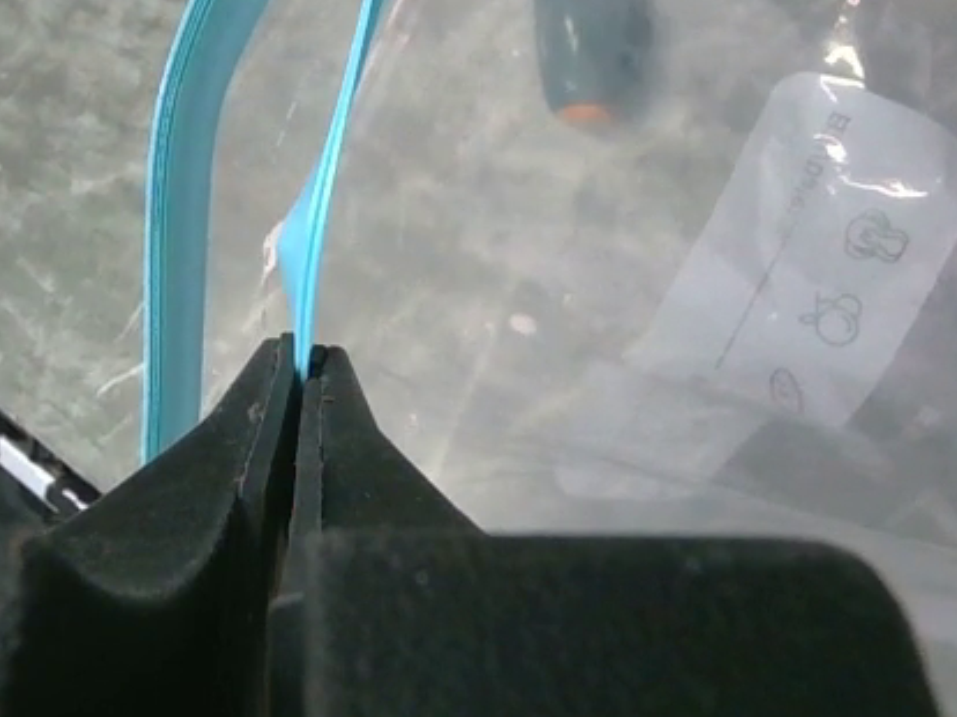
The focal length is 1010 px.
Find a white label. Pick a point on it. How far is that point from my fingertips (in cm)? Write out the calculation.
Where the fingertips would meet: at (302, 360), depth ≈ 14.9 cm
White label: at (782, 320), depth ≈ 27.2 cm
Ahead = object depth - fingertip depth = 27.2 - 14.9 = 12.3 cm
Right of the fingertips ≈ 12.6 cm
Down from the fingertips ≈ 0.5 cm
Distance = √(ahead² + right² + down²) = √(12.3² + 12.6² + 0.5²) = 17.6 cm
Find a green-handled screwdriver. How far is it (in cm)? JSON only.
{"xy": [592, 1], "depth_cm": 29.6}
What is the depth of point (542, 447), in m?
0.299
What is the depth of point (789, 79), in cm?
27.3
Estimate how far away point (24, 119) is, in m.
0.386
